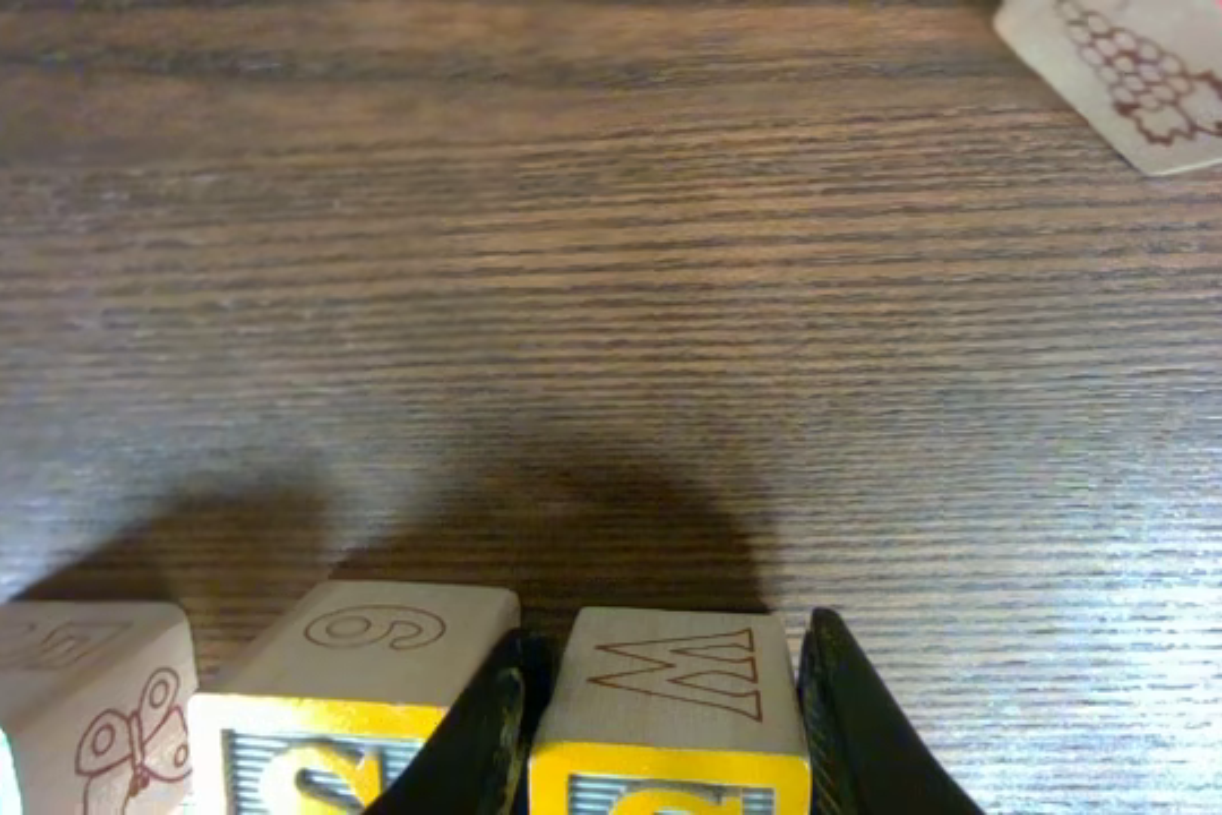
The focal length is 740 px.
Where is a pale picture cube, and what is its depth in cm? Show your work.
Pixel: (670, 732)
Edge pixels: (548, 711), (797, 711)
Span in the image = 797 - 548 = 249 px
Real span: about 2.8 cm
Depth = focal length * real span / span in the image = 740 * 2.8 / 249 = 8.3 cm
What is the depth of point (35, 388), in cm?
10.6
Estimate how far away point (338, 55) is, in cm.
9.7
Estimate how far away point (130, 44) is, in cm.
9.8
